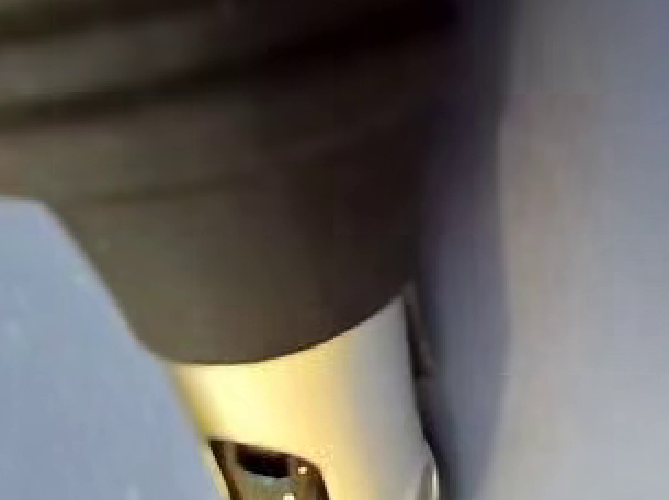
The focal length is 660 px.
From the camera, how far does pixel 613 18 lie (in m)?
0.128

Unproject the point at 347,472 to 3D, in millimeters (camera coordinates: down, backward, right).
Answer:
(39, -120, 3)

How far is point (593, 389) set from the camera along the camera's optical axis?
17.2cm

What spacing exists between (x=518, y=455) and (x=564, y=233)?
0.075 metres

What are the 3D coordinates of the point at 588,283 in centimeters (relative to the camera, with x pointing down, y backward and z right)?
(0.9, -15.8, 6.4)

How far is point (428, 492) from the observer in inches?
5.28

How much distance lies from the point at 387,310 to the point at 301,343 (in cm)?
1.4

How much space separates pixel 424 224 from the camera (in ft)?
0.483

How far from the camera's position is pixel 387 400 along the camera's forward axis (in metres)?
0.115

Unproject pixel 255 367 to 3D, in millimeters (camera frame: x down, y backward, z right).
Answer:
(18, -106, -12)

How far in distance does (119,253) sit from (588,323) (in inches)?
4.44

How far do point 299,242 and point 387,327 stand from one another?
0.071 ft

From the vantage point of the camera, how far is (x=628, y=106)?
13.5cm

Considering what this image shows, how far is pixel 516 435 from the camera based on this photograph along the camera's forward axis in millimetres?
188

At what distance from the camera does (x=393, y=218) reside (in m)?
0.097

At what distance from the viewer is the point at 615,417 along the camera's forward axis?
17.4 cm
